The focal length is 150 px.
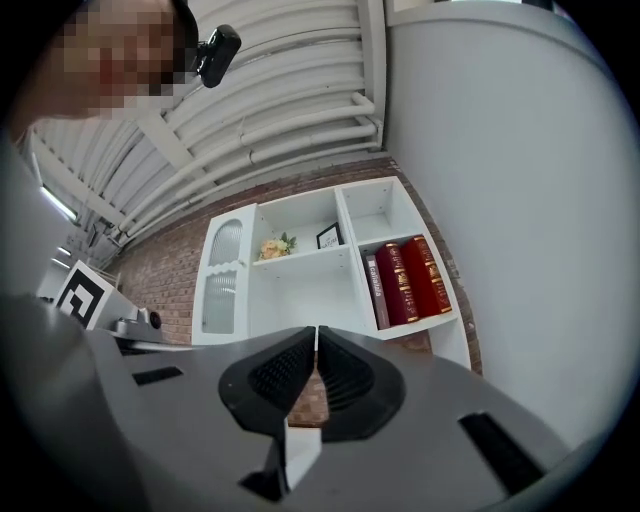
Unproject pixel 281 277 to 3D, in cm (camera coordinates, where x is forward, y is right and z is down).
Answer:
(73.1, -19.4, 11.7)

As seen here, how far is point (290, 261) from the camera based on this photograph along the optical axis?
57.7cm

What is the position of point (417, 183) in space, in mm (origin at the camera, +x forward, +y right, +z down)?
(923, 699, -509)

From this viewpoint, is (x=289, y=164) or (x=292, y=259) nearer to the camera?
(x=292, y=259)

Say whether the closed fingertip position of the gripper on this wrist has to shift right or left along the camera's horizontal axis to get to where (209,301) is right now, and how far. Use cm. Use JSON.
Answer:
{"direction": "left", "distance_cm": 45.2}

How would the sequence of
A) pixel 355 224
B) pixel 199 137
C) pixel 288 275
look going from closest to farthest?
pixel 288 275 < pixel 355 224 < pixel 199 137

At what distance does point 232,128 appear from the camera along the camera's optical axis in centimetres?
105.0

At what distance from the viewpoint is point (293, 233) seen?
898mm

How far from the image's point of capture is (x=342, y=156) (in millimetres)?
1268

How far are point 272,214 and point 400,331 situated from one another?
0.77m

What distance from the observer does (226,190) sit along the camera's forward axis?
1349 mm

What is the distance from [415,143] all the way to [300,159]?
34.29 inches

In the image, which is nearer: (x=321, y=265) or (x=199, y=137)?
(x=321, y=265)

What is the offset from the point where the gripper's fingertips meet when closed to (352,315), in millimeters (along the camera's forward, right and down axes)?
(538, 151, 225)

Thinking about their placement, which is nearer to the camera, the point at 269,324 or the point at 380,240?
the point at 380,240

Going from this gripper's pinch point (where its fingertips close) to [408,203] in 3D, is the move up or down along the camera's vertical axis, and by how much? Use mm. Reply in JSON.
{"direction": "up", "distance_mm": 267}

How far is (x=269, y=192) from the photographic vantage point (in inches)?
48.59

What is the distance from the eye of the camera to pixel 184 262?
1095mm

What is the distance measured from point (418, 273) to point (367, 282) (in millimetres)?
184

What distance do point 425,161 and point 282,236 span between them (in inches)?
38.52

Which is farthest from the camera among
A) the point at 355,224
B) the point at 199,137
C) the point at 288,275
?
the point at 199,137

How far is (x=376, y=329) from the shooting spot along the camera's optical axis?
0.41 metres

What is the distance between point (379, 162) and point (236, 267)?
4.467 ft

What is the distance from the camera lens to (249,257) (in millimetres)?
571

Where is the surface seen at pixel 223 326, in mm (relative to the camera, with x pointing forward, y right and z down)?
(473, -360, 270)

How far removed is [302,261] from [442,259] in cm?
79.1

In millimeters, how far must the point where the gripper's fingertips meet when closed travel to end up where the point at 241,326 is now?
482
